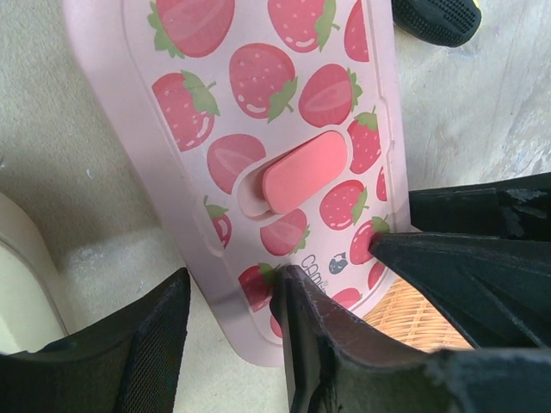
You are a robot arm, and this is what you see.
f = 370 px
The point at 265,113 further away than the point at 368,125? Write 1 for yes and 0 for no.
0

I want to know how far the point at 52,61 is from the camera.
About 0.125m from the camera.

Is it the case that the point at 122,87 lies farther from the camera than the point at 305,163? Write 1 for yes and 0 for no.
0

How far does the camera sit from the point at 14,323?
Roughly 0.099m from the viewpoint.

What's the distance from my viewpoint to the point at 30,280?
About 0.099m from the camera.

